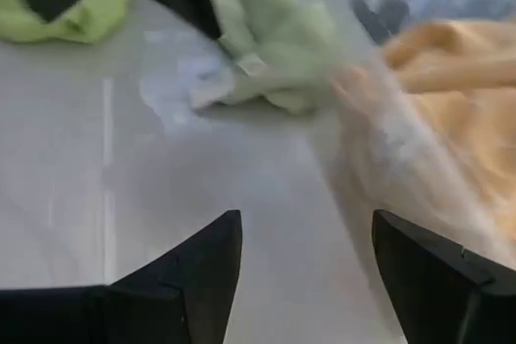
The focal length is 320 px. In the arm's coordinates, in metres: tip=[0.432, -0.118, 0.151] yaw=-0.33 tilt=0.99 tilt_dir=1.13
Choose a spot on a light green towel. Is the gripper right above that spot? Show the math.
Light green towel: pixel (88, 20)
Where the gripper would land: (261, 314)
Error right in the image ~ -0.198 m
Error up in the image ~ 0.273 m
Image right, in the arm's axes = (cos(yaw), sin(yaw)) = (cos(-0.33), sin(-0.33)) = (0.946, -0.324)
Image up, in the arm's axes = (-sin(yaw), cos(yaw)) = (0.324, 0.946)
Move = error right * image right + error up * image up = -0.198 * (0.946, -0.324) + 0.273 * (0.324, 0.946) = (-0.099, 0.322) m
Goal = tip + move = (0.432, -0.118) + (-0.099, 0.322) = (0.333, 0.204) m
Distance to move = sqrt((-0.099)**2 + 0.322**2) = 0.337 m
Lined up (within 0.02 m)? 0.337 >= 0.02, so no
